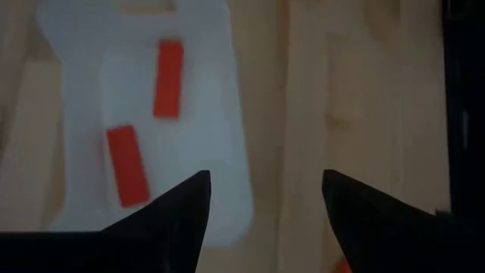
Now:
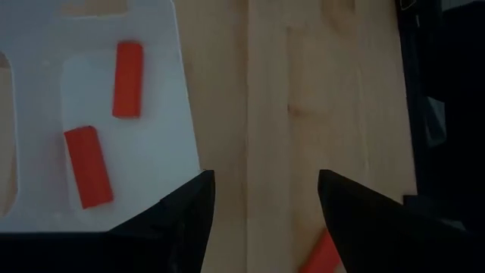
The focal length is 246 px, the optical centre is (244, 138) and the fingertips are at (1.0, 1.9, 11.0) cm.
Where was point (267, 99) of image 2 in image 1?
[306, 105]
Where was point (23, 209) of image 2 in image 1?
[73, 207]
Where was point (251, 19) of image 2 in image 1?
[293, 20]
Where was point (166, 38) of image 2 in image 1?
[216, 39]
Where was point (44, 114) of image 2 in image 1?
[89, 113]
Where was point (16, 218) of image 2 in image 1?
[67, 214]
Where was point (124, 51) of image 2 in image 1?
[166, 51]
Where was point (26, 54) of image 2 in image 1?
[76, 52]
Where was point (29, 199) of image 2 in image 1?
[79, 197]
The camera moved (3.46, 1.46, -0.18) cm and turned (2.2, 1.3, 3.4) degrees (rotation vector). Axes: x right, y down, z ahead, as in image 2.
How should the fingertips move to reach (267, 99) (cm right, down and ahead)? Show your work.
Match in image 1: (306, 105)
Lens distortion: small
Without the rotation = (306, 105) rotated by (-2.2, -1.3, -3.4) degrees = (298, 111)
Disparity in x = 298 − 267 = 31 px
Pixels from centre = 298 − 244 = 54 px
Depth = (focal length × move right − pixels from centre × move ahead) ÷ disparity = (246 × 3.46 − 54 × (-0.18)) ÷ 31 = (851.16 − (-9.72)) ÷ 31 = 860.88 ÷ 31 = 27.8 cm
Right of the camera = (x − centre x) × depth ÷ focal length = (267 − 244) × 27.8 ÷ 246 = 2.6 cm
Down from the camera = (y − centre y) × depth ÷ focal length = (99 − 138) × 27.8 ÷ 246 = -4.4 cm
From the fingertips = (right, down, depth) − fingertips = (2.6, -4.4, 27.8) − (1.0, 1.9, 11.0) = (1.6, -6.3, 16.8) cm
If I closed now, would that point be between the fingertips? no
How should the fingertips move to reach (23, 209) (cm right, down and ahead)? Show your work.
Match in image 1: (73, 207)
Lens distortion: small
Without the rotation = (73, 207) rotated by (-2.2, -1.3, -3.4) degrees = (67, 229)
Disparity in x = 67 − 23 = 44 px
Pixels from centre = 67 − 244 = -177 px
Depth = (focal length × move right − pixels from centre × move ahead) ÷ disparity = (246 × 3.46 − (-177) × (-0.18)) ÷ 44 = (851.16 − 31.86) ÷ 44 = 819.3 ÷ 44 = 18.6 cm
Right of the camera ≈ -16.9 cm
Down from the camera ≈ 5.4 cm
From the fingertips = (right, down, depth) − fingertips = (-16.9, 5.4, 18.6) − (1.0, 1.9, 11.0) = (-17.9, 3.5, 7.6) cm
If I closed now, would that point be between the fingertips? no
